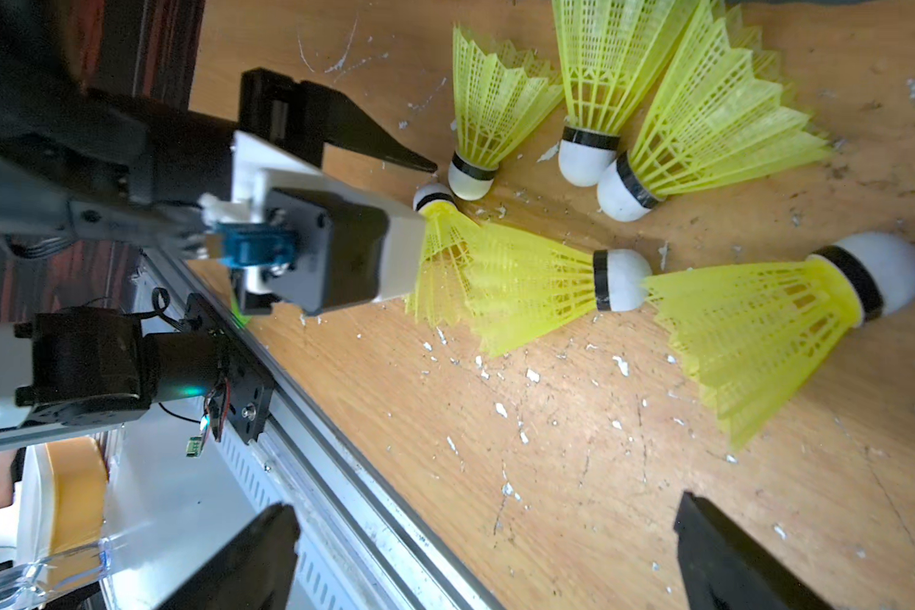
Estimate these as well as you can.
In the end effector's frame, where vertically is the shuttlecock @ (x=508, y=91) compared with the gripper's line of pointing?
(1) 0.08 meters down
(2) 0.08 meters up
2
Gripper needs to go left or right to reach the shuttlecock @ (x=508, y=91)?
(1) left
(2) right
2
